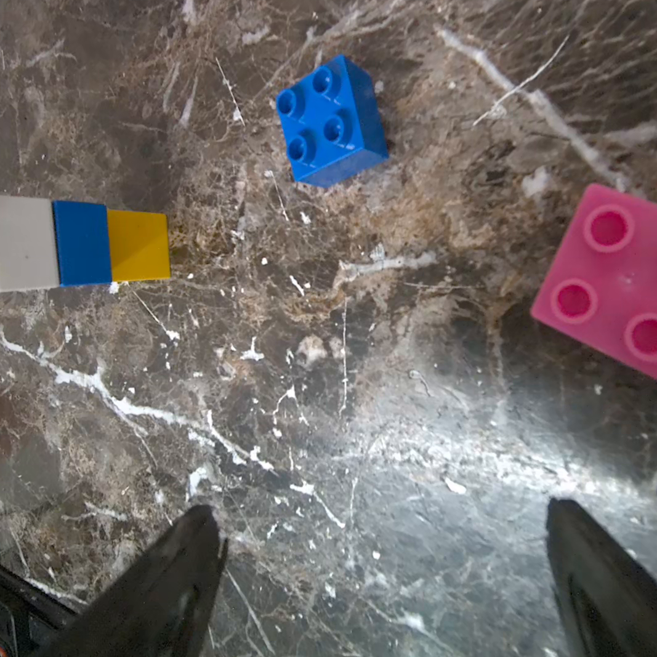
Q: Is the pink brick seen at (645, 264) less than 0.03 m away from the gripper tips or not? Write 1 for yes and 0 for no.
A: 0
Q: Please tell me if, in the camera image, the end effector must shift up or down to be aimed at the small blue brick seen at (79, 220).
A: Up.
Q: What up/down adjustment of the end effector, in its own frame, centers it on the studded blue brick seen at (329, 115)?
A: Up by 0.074 m.
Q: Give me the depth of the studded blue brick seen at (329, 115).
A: 0.139 m.
